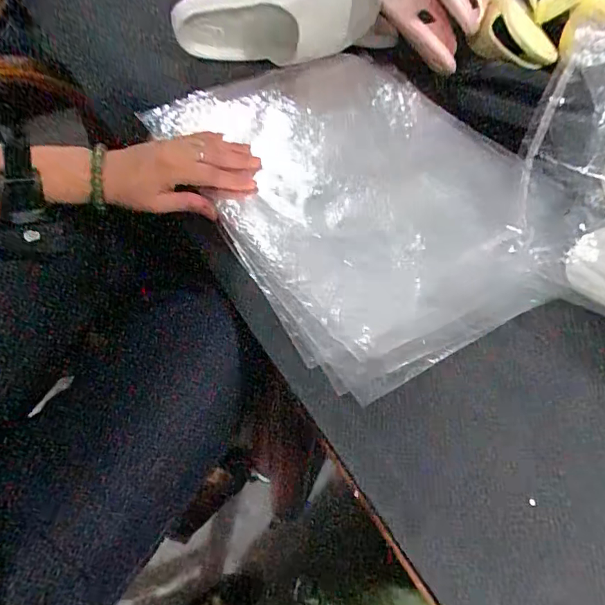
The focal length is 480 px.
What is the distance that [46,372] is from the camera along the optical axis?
1.657 ft

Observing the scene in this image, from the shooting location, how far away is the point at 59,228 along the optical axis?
0.466 metres

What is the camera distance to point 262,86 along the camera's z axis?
0.618 m

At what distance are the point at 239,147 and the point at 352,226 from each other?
163 mm

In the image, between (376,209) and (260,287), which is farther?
(376,209)

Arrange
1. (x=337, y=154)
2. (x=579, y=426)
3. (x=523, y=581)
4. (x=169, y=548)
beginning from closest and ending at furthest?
(x=579, y=426) < (x=523, y=581) < (x=337, y=154) < (x=169, y=548)

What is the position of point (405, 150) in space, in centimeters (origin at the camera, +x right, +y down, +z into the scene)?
(11.7, -17.3, 54.5)

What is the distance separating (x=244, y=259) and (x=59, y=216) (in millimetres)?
187

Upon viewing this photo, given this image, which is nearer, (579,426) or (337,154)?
(579,426)

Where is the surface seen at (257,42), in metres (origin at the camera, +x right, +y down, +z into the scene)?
(-0.067, -0.383, 0.706)

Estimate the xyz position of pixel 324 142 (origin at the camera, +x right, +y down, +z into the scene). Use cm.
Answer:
(2.5, -18.4, 55.2)

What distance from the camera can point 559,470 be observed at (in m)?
0.403

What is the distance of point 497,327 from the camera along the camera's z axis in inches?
15.45

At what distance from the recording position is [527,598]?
42.8 cm

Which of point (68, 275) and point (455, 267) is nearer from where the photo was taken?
point (455, 267)

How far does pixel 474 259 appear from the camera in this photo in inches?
16.86

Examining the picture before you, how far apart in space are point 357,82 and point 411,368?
41.5cm

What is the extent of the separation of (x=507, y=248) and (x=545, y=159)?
0.265 ft

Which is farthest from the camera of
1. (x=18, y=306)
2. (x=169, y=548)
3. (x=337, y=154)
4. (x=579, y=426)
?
(x=169, y=548)

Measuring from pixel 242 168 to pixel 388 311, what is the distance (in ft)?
0.774

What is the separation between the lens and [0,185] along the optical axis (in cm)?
43.5

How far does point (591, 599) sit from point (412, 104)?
1.751 feet

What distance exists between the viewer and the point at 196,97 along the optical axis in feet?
1.952
